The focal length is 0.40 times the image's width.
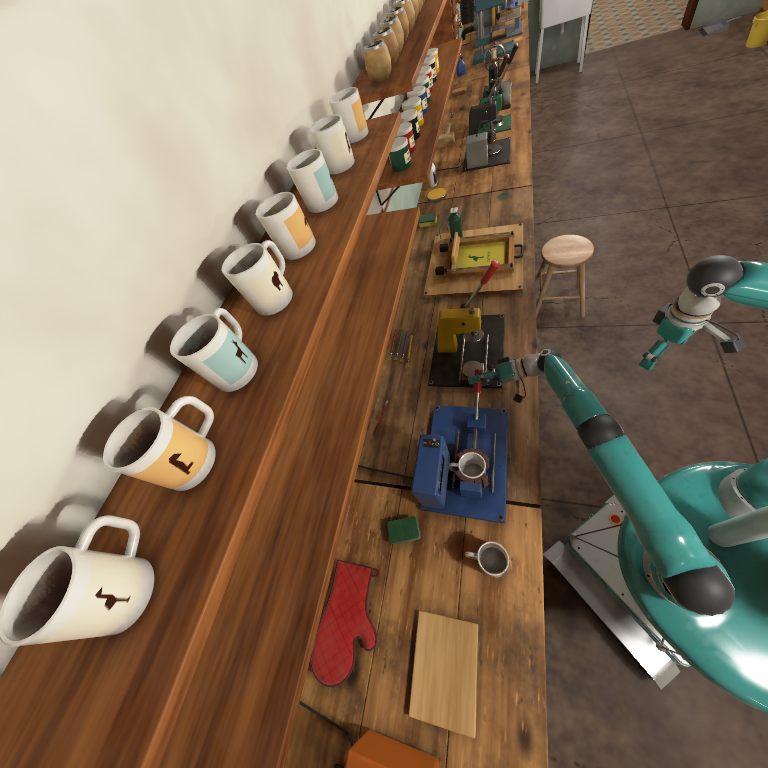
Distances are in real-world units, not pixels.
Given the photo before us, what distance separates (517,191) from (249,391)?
1.939 metres

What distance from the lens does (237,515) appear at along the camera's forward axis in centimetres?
40.5

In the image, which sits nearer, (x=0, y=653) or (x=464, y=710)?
(x=0, y=653)

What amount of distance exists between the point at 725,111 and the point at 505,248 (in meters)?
3.450

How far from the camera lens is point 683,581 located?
0.661m

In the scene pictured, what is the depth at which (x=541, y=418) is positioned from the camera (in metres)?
2.019

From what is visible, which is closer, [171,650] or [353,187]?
[171,650]

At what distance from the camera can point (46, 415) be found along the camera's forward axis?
0.414 metres

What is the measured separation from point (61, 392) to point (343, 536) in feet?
2.909

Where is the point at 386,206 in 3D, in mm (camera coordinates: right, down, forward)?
(12, -820, 1535)

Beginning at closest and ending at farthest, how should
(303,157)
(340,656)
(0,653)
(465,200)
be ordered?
1. (0,653)
2. (303,157)
3. (340,656)
4. (465,200)

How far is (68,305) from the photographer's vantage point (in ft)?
1.417

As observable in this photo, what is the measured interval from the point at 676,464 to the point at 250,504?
2.119m

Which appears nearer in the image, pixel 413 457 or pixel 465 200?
pixel 413 457

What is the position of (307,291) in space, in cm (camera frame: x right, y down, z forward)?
(-13.9, -16.8, 60.5)

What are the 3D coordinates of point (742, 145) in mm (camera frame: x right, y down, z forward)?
(2965, -1973, 2749)

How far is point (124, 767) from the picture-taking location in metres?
0.302

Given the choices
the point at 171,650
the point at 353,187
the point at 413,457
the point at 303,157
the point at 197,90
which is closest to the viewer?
the point at 171,650

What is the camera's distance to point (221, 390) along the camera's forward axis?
1.711 feet

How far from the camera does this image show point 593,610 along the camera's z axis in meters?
1.384

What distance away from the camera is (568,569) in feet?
4.840

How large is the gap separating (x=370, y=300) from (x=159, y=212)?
0.537 m

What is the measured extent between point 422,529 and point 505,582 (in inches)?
10.49
